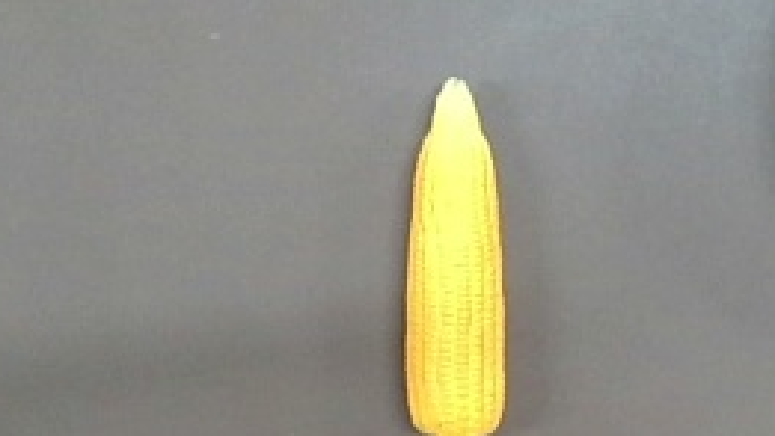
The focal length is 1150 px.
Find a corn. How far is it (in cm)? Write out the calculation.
Location: (452, 286)
Opposite edges: (408, 286), (500, 286)
Size in pixels = 500 - 408 = 92 px
True size ≈ 4.6 cm
Distance = focal length · true size / size in pixels = 1150 · 4.6 / 92 = 57.5 cm
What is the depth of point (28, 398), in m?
0.629
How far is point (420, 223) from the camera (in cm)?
57.1
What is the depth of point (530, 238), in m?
0.603
